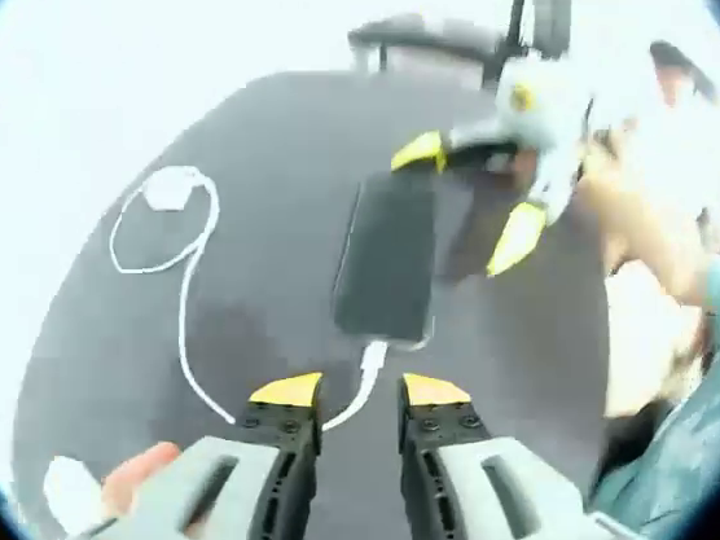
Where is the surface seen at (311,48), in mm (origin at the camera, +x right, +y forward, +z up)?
(-149, 638, 685)

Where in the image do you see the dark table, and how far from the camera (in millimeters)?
(259,137), 372 millimeters

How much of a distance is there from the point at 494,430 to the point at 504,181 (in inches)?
12.25

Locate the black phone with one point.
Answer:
(386, 254)

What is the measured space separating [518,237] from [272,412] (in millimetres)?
203

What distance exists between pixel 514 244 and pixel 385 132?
0.921 feet

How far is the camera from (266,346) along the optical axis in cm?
20.7

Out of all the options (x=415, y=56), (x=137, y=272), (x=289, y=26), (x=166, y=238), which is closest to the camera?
(x=137, y=272)

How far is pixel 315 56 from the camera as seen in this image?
2.230 ft

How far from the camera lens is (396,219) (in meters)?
0.274

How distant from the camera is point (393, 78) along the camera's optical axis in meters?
0.543

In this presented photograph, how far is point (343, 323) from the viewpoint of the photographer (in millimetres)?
214

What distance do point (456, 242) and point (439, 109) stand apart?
12.93 inches

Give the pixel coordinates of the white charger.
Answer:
[171, 189]

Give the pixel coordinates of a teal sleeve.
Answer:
(712, 371)

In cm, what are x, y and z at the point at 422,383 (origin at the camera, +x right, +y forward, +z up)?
(2.5, 10.1, -4.6)

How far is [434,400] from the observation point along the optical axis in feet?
0.292

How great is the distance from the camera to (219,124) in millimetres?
408

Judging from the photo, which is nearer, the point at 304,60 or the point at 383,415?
the point at 383,415

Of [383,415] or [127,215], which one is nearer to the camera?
[383,415]

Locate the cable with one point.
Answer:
(184, 319)

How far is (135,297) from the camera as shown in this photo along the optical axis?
219mm
